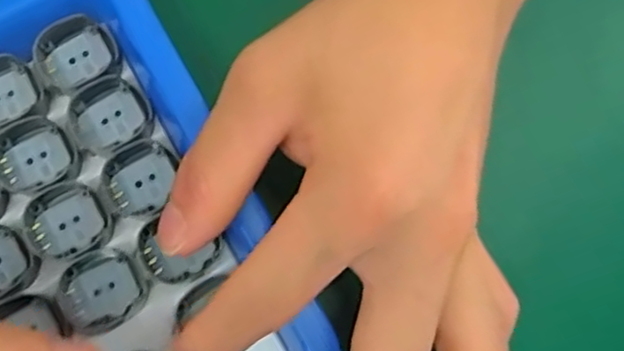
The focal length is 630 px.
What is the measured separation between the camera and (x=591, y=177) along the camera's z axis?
0.529 meters

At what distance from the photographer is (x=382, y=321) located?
17.0 centimetres

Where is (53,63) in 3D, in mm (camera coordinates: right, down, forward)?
(-93, -40, 222)

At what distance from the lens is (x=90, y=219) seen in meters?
0.214

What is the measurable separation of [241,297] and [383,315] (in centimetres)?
3.8

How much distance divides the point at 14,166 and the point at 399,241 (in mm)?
138

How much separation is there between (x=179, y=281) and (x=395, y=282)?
81mm

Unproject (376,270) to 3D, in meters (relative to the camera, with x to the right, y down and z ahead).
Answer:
(0.017, 0.026, 0.170)

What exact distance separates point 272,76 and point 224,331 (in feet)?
0.232

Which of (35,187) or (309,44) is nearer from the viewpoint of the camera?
(309,44)

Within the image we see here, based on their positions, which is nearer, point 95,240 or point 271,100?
point 271,100

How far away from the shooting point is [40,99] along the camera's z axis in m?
0.220

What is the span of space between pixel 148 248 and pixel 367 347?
0.085 m

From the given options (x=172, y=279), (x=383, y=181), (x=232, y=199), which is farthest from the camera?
(x=172, y=279)

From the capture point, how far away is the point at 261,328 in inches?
6.53

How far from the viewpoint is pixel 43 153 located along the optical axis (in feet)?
0.712

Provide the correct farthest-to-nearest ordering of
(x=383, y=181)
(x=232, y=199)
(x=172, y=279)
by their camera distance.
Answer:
(x=172, y=279) > (x=232, y=199) > (x=383, y=181)

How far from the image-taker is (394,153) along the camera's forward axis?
6.26 inches

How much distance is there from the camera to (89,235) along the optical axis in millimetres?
214

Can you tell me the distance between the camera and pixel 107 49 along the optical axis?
0.226m

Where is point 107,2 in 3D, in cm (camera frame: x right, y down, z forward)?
(-7.1, -5.9, 21.5)

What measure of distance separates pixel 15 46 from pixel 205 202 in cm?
10.1
